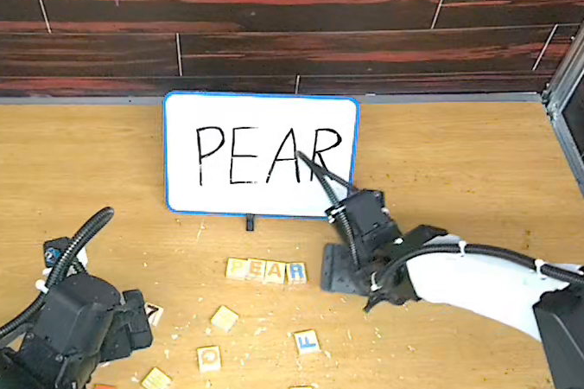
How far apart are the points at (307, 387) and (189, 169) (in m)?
0.37
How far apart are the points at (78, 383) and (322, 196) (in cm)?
35.1
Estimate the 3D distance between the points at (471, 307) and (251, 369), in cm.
37.9
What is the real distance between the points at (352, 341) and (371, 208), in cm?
25.6
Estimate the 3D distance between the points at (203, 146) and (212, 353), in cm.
30.9
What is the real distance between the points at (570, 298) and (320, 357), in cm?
46.0
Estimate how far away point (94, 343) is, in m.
0.61
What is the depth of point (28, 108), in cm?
122.7
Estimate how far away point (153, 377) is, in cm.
86.9
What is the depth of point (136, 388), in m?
0.88
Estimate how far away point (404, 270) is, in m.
0.67
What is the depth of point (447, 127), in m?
1.17
